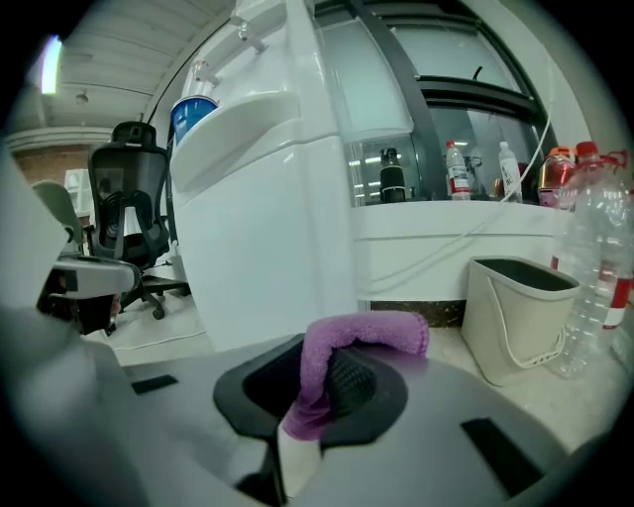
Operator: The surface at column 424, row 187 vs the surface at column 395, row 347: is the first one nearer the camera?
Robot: no
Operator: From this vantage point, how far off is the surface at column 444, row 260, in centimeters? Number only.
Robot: 32.9
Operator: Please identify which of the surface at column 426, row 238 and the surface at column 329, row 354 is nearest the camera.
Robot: surface at column 329, row 354
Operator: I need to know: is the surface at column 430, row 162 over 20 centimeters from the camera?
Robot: yes
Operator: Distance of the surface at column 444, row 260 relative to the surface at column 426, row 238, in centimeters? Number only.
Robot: 8.4
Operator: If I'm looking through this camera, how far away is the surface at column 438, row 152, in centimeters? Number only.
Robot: 44.2
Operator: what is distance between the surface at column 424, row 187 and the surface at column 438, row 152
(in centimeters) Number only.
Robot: 16.1
